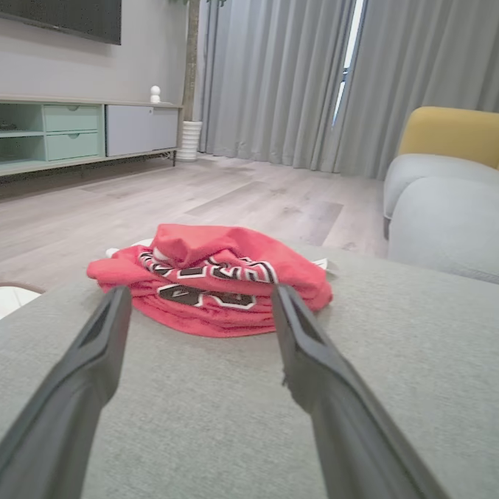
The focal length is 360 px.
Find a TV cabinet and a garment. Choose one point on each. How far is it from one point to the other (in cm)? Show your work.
TV cabinet: at (22, 134), depth ≈ 182.5 cm
Garment: at (211, 285), depth ≈ 29.4 cm
Gap in the image plane ≈ 115.4 cm
Depth gap = 182.5 - 29.4 = 153.1 cm
Total distance = √(gap in the image plane² + depth gap²) = √(115.4² + 153.1²) = 191.7 cm
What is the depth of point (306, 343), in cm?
7.9
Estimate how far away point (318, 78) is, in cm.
341.9
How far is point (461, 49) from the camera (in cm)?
288.6
